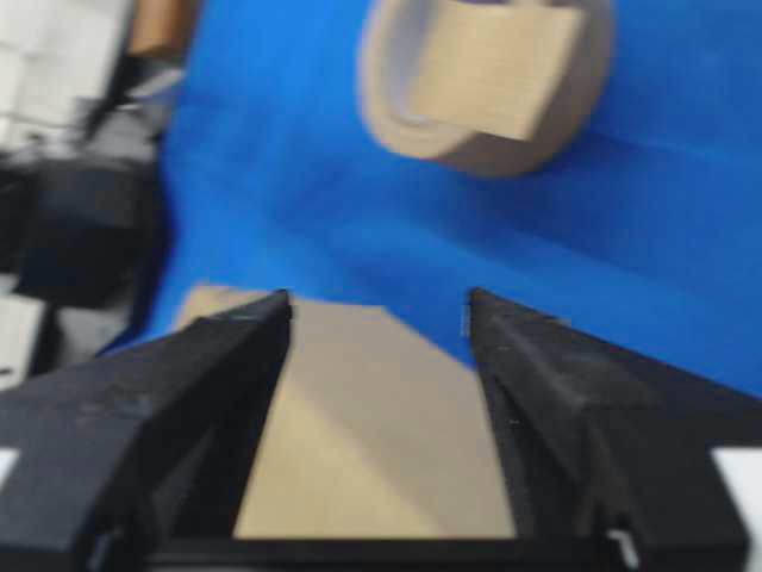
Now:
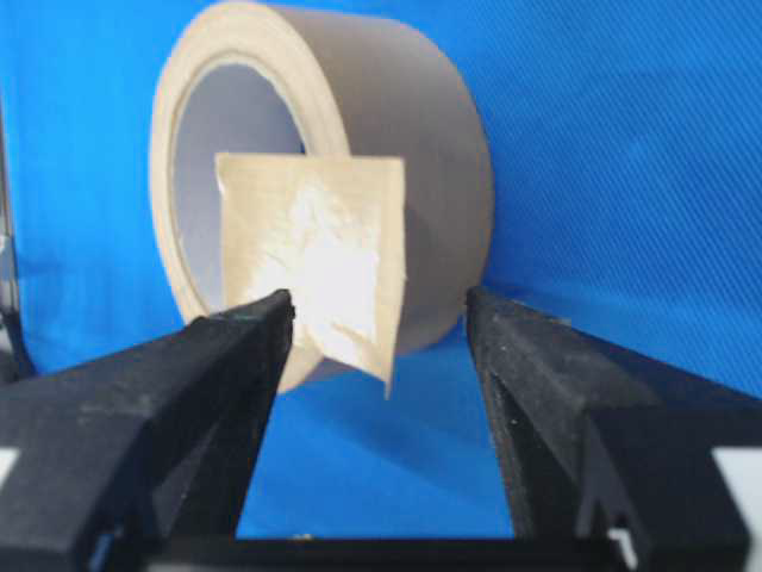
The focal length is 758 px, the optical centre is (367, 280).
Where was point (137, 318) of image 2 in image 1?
[279, 148]
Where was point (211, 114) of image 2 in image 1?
out of view
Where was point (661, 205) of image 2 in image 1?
[699, 94]
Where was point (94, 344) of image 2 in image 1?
[230, 167]
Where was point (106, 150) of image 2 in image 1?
[296, 19]
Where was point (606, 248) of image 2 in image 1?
[657, 118]
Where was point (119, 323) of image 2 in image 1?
[261, 151]
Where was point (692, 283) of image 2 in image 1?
[703, 142]
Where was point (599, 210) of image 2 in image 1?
[660, 94]
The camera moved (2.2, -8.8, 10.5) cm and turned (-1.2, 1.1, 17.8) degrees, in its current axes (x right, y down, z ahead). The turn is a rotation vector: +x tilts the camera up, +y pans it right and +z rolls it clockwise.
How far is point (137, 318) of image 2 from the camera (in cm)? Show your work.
In image 1: (279, 148)
Lens distortion: small
Without the rotation = (279, 148) rotated by (1.2, -1.1, -17.8) degrees = (225, 167)
Disparity in y = 167 - 318 = -151 px
Pixels from centre = 167 - 280 = -113 px
Depth = (focal length * move down - pixels from centre * move ahead) / disparity = (758 * (-8.8) - (-113) * 10.5) / (-151) = (-6670.4 - (-1186.5)) / (-151) = -5483.9 / (-151) = 36.3 cm
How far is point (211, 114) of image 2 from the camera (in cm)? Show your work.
In image 1: out of view, so can't triangulate
Estimated depth: about 22.4 cm
